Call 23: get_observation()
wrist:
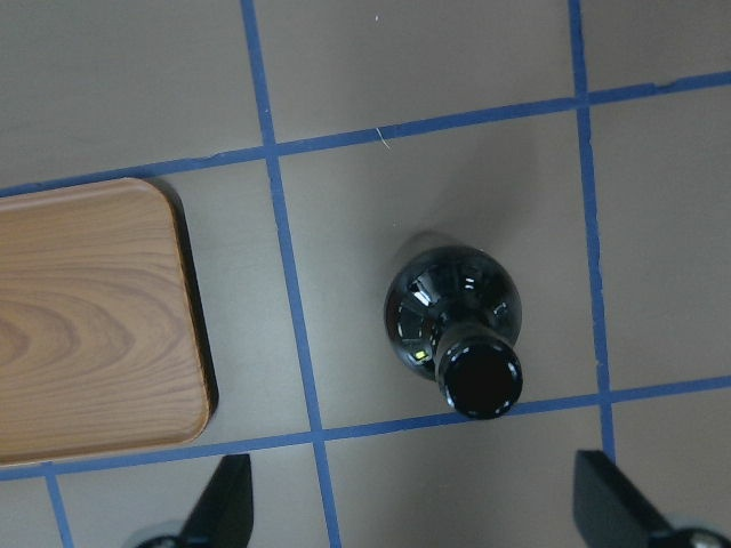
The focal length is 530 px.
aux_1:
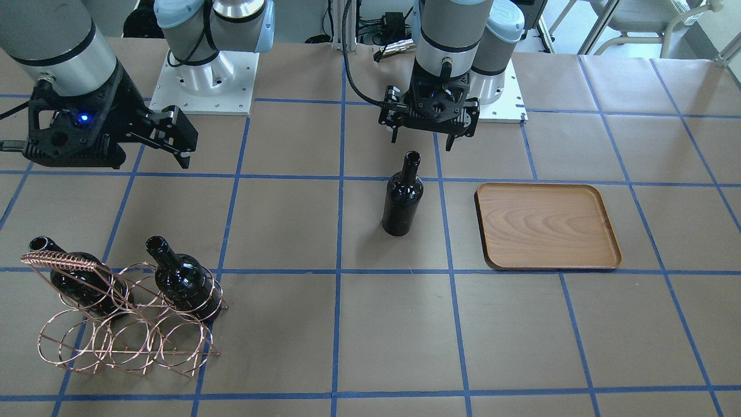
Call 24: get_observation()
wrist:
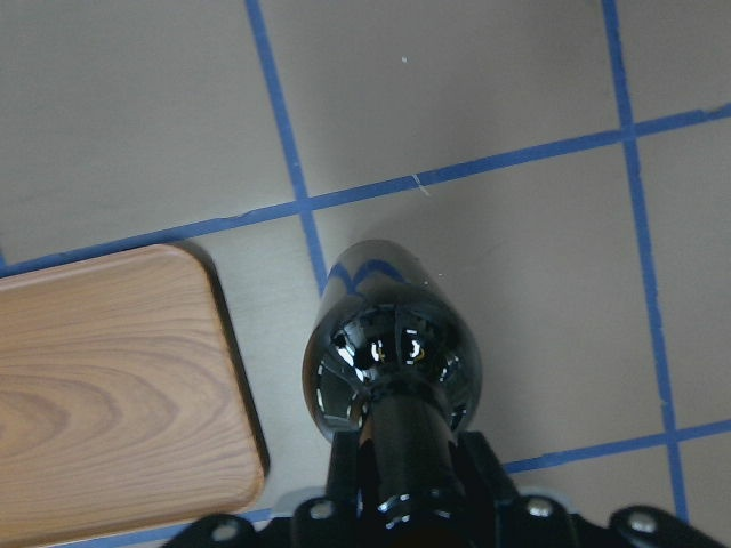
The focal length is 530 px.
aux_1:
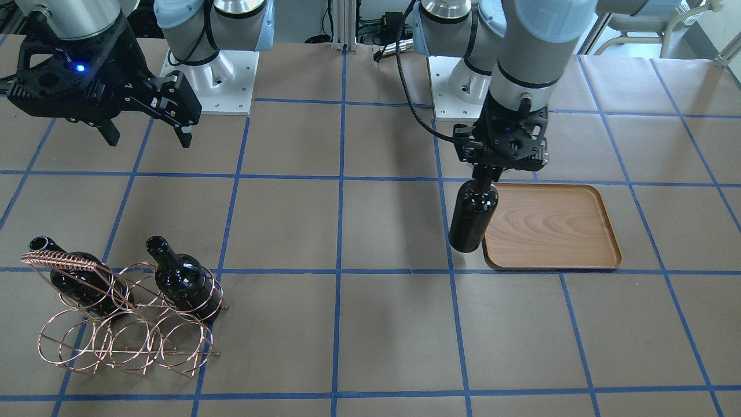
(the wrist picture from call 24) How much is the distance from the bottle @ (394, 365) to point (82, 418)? Roughly 365 mm.
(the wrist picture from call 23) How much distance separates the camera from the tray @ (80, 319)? Close to 425 mm.
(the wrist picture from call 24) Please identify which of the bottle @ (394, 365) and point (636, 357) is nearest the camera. The bottle @ (394, 365).
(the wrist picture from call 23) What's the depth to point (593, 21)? Around 383 mm.
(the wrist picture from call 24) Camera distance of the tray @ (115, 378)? It's about 430 mm away.
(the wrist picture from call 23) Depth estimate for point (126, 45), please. 393 mm, roughly.
